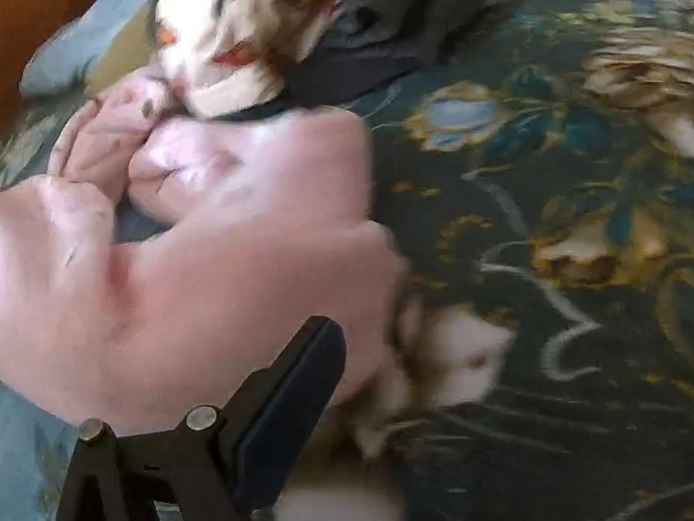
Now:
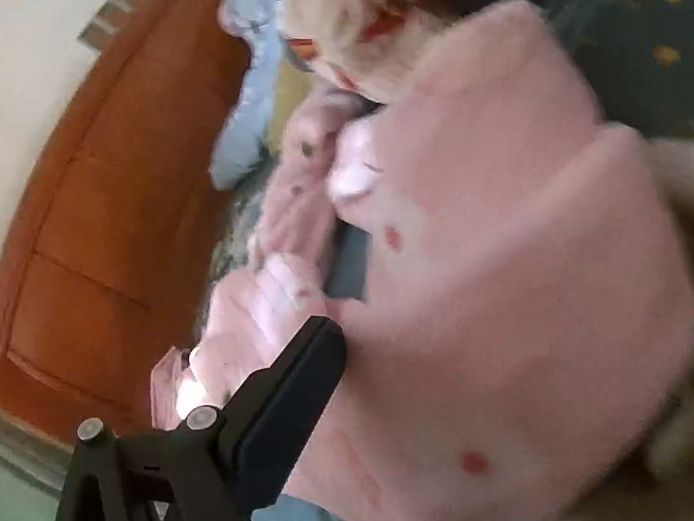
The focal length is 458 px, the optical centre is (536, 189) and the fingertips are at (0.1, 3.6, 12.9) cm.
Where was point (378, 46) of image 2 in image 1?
[220, 73]
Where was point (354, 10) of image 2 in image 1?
[219, 36]
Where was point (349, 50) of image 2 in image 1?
[200, 64]
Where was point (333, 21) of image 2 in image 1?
[201, 34]
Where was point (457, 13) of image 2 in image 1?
[283, 77]
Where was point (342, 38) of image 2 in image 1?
[201, 52]
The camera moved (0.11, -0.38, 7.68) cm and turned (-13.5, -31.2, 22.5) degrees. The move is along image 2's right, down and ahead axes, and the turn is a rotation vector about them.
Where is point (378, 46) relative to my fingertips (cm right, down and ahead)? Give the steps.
In image 1: (220, 73)
Lens distortion: too large to triangulate
Depth ≈ 25.2 cm
Right of the camera ≈ -9.4 cm
Down from the camera ≈ -8.5 cm
From the fingertips = (right, down, depth) - fingertips = (-9.4, -8.5, 25.2) - (0.1, 3.6, 12.9) = (-9.5, -12.1, 12.3) cm
Between the fingers? no
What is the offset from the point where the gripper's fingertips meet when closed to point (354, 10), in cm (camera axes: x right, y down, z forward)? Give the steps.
In image 1: (219, 36)
Lens distortion: too large to triangulate
Depth ≈ 23.9 cm
Right of the camera ≈ -10.7 cm
Down from the camera ≈ -10.5 cm
From the fingertips = (right, down, depth) - fingertips = (-10.7, -10.5, 23.9) - (0.1, 3.6, 12.9) = (-10.8, -14.1, 11.0) cm
Between the fingers? no
